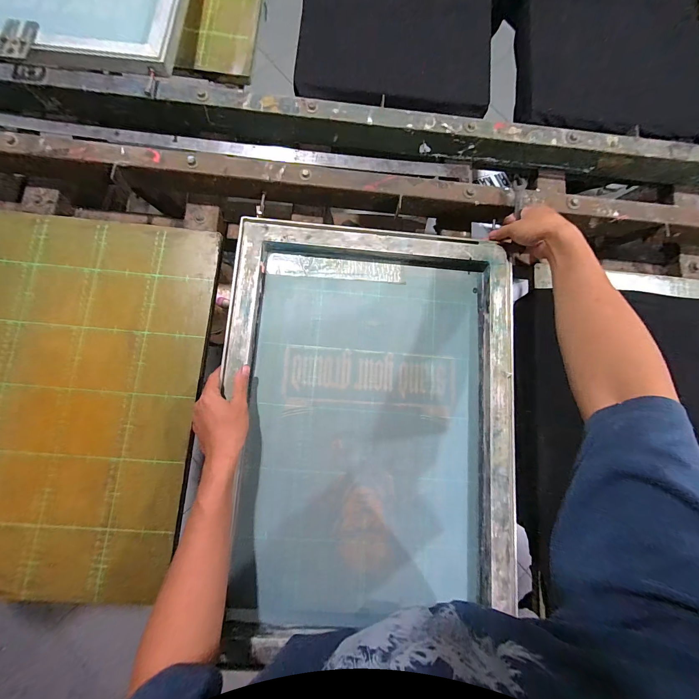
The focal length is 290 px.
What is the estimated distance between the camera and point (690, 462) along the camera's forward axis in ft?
0.792

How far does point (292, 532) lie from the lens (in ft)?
1.491

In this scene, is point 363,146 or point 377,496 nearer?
point 377,496

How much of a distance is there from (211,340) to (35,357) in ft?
0.900

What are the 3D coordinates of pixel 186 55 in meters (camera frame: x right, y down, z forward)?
(-0.319, -0.577, 0.579)

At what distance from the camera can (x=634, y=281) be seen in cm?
59.6

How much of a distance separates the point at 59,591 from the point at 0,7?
978 mm

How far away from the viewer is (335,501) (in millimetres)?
471

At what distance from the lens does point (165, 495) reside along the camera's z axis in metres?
0.470

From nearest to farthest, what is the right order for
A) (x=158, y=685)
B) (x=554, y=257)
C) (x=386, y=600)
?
(x=158, y=685) < (x=554, y=257) < (x=386, y=600)

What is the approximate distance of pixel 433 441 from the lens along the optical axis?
492 millimetres

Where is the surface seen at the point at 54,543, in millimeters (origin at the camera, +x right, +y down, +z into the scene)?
(-437, 286, 436)

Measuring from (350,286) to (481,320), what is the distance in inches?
9.54

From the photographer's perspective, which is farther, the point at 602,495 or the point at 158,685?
the point at 158,685

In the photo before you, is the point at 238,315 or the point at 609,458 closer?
the point at 609,458

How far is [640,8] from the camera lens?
703 millimetres

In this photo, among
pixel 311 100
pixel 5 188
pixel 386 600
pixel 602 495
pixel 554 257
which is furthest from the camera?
pixel 5 188

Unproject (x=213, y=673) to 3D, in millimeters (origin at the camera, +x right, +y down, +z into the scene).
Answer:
(-146, 347, 316)

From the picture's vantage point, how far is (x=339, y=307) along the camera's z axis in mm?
520

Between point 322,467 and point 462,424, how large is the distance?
245mm

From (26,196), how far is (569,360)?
0.950 m

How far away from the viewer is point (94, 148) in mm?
501

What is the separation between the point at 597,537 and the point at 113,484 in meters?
0.611
